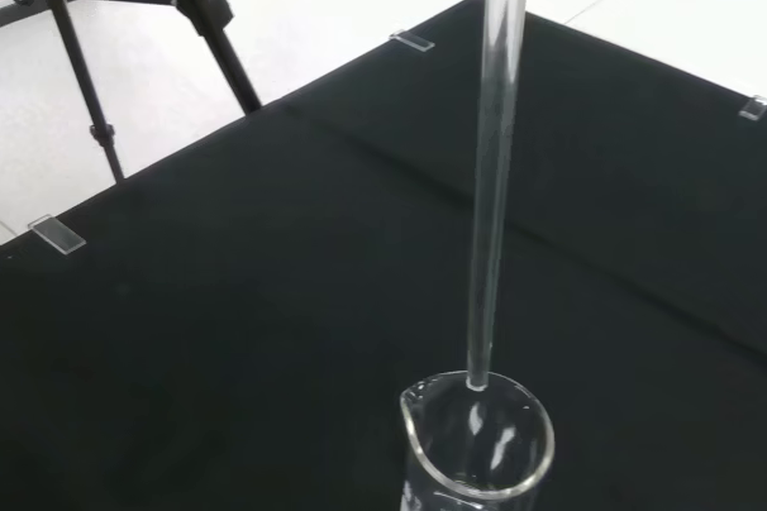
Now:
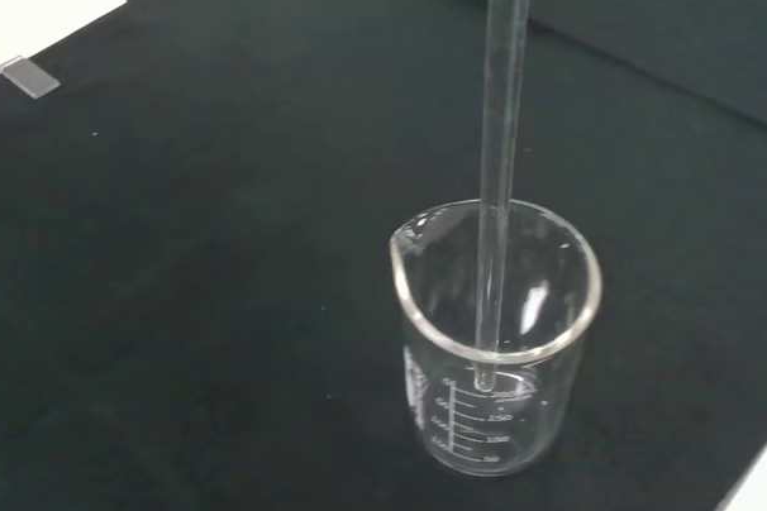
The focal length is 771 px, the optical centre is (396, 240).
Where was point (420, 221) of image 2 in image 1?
[420, 386]
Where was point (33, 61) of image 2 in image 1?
[60, 220]
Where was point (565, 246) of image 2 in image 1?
[526, 408]
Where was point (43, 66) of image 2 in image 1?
[69, 225]
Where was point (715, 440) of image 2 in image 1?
out of view
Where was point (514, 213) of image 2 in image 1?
[491, 382]
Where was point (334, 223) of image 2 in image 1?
[328, 374]
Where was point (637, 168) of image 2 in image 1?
[566, 335]
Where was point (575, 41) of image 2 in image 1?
[513, 226]
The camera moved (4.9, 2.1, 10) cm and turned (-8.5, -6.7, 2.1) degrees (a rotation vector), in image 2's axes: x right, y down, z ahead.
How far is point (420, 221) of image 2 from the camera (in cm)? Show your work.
In image 1: (420, 386)
Lens distortion: small
Without the rotation = (420, 386) rotated by (8.5, 6.7, -2.1) degrees = (513, 268)
Disparity in x = 513 - 420 = 93 px
Pixels from centre = 513 - 396 = 117 px
Depth = (focal length * move right - pixels from centre * move ahead) / disparity = (771 * 4.9 - 117 * 10) / 93 = (3777.9 - 1170) / 93 = 2607.9 / 93 = 28.0 cm
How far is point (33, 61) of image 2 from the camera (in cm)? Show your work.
In image 1: (60, 220)
Lens distortion: small
Without the rotation = (60, 220) rotated by (8.5, 6.7, -2.1) degrees = (156, 118)
Disparity in x = 156 - 33 = 123 px
Pixels from centre = 156 - 396 = -240 px
Depth = (focal length * move right - pixels from centre * move ahead) / disparity = (771 * 4.9 - (-240) * 10) / 123 = (3777.9 - (-2400)) / 123 = 6177.9 / 123 = 50.2 cm
